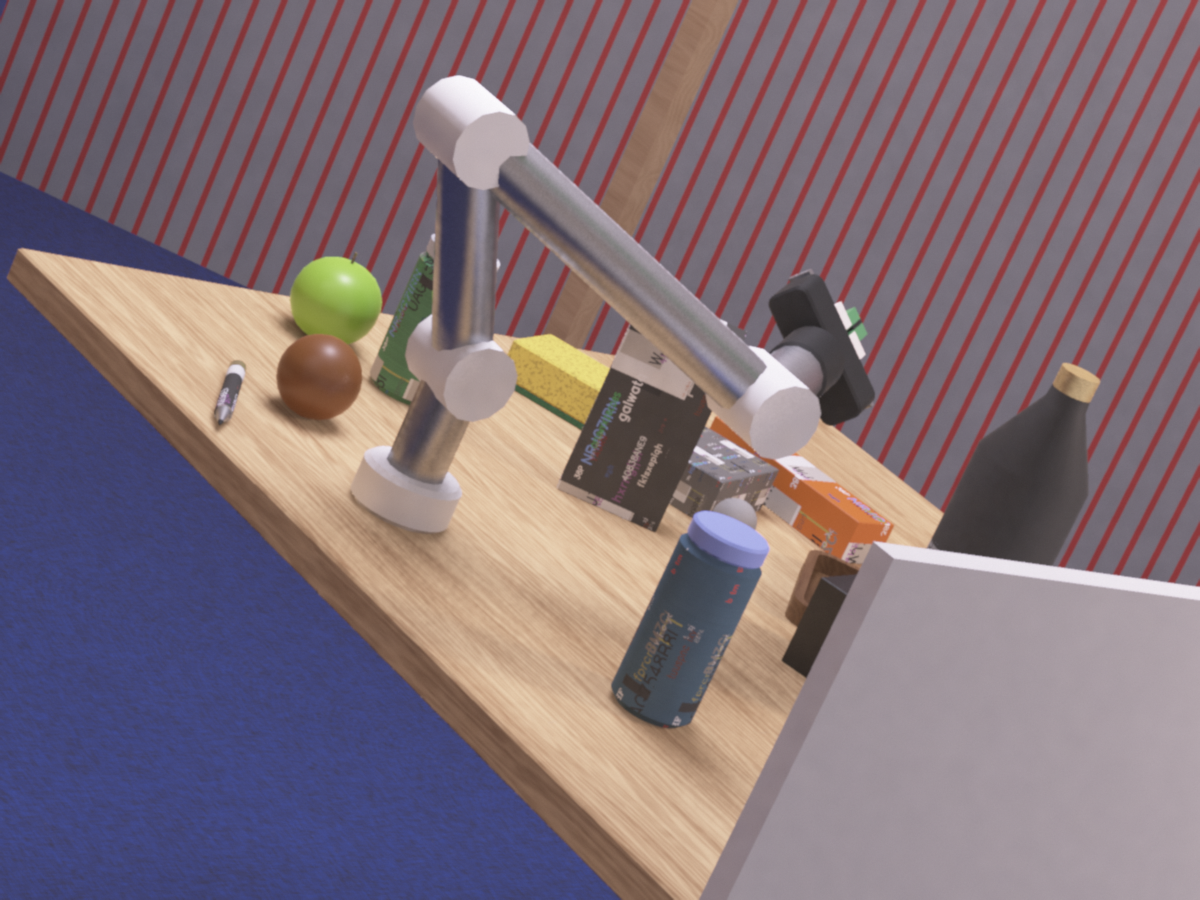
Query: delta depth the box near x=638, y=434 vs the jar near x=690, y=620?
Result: The box near x=638, y=434 is 0.40 m farther back.
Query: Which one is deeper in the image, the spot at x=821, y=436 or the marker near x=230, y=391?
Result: Farther: the spot at x=821, y=436
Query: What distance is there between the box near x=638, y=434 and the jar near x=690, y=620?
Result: 0.42 m or so.
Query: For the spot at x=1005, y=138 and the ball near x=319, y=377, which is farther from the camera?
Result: Farther: the spot at x=1005, y=138
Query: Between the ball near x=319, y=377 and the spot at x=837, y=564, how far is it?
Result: About 0.49 m.
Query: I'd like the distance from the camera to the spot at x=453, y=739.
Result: About 4.11 m from the camera.
